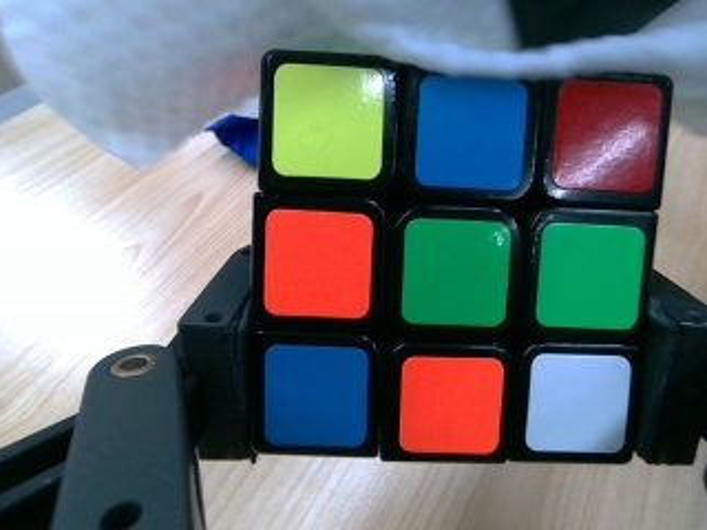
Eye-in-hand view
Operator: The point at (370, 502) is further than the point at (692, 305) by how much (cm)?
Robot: 8.2 cm
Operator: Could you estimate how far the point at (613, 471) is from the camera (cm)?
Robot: 15.3 cm
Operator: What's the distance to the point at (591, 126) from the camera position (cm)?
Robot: 7.3 cm
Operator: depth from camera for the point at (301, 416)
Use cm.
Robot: 7.9 cm
